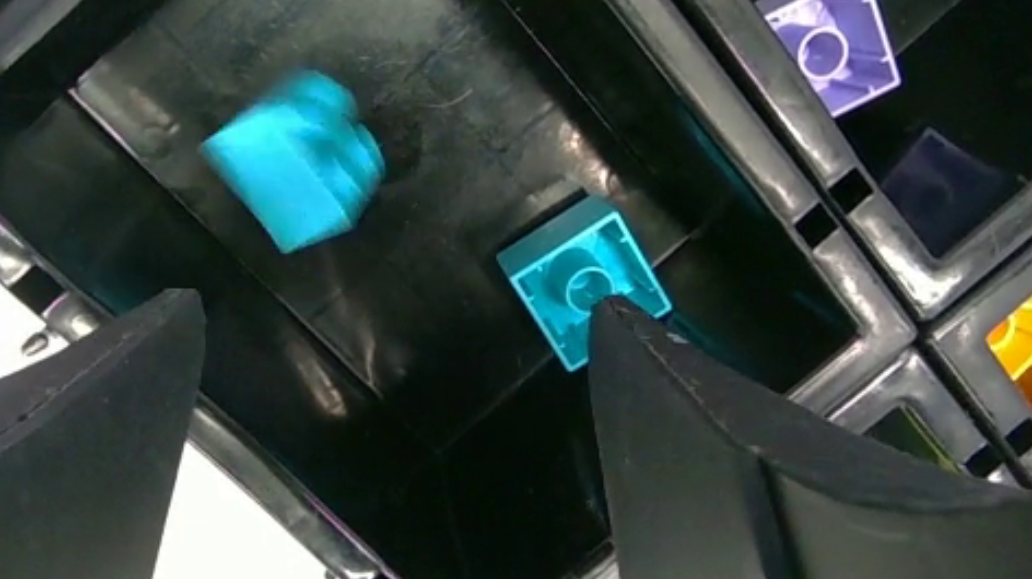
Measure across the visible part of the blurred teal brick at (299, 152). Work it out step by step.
True size ~ 3.3 cm
Opposite edges: (259, 102), (356, 223)
Size in the image = sqrt((356 - 259)**2 + (223 - 102)**2) = 155 px
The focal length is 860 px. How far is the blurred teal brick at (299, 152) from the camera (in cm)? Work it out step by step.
Depth = focal length * true size / size in the image = 860 * 3.3 / 155 = 18.3 cm
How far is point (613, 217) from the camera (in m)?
0.209
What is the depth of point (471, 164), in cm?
22.6
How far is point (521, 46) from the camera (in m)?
0.221
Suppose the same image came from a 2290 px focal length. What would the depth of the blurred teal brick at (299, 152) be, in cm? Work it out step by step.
Depth = focal length * true size / size in the image = 2290 * 3.3 / 155 = 48.8 cm
